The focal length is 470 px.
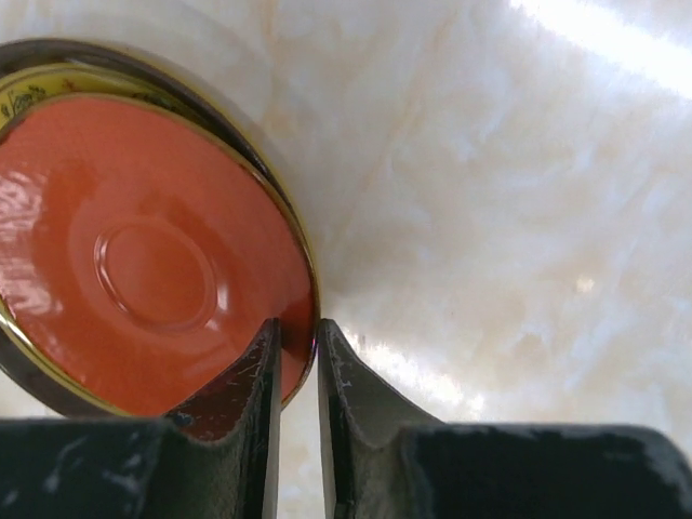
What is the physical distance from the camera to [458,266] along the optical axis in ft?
0.488

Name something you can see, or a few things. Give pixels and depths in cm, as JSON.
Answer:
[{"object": "plate", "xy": [138, 260], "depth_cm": 15.4}]

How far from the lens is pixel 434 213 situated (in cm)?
14.3

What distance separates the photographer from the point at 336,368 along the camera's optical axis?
0.100 metres

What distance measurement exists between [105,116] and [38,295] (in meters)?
0.076

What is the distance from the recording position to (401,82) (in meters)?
0.129

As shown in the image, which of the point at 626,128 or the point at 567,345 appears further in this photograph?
the point at 567,345

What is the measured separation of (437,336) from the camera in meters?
0.161

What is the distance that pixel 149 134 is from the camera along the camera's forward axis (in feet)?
0.441

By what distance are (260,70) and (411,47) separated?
0.141 feet

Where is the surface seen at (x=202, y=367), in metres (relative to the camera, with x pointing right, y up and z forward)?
(-0.052, -0.039, 0.165)

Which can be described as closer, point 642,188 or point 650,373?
point 642,188

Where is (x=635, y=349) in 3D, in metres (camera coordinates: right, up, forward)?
(0.090, -0.028, 0.150)

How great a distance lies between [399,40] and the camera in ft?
0.408

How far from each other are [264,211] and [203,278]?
33 millimetres

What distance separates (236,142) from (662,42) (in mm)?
112

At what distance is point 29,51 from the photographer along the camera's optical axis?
13.8 centimetres
